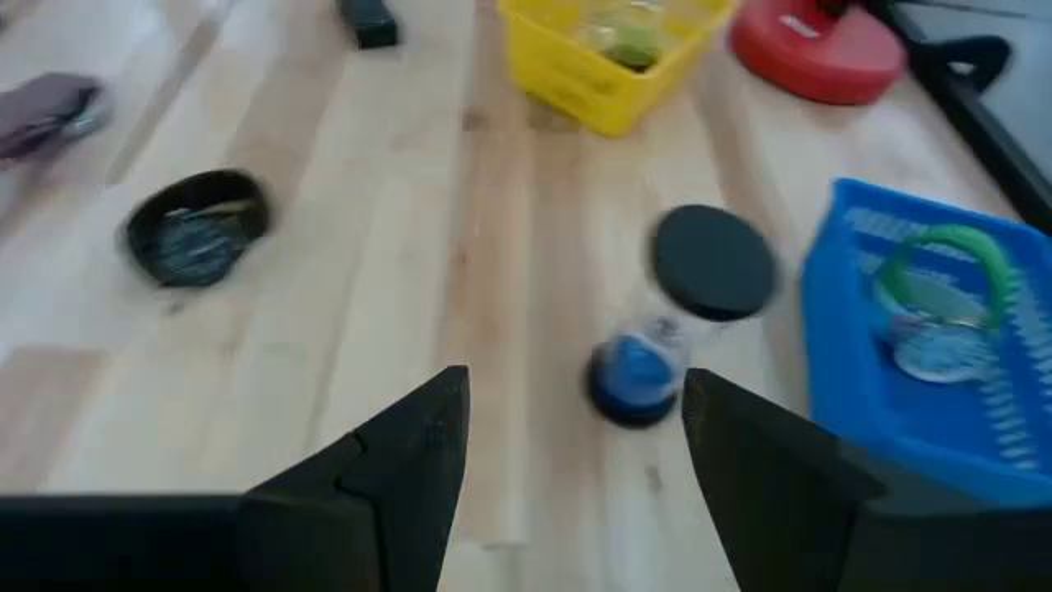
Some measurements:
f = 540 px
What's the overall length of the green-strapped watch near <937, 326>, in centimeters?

8.0 cm.

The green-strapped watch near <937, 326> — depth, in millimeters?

260 mm.

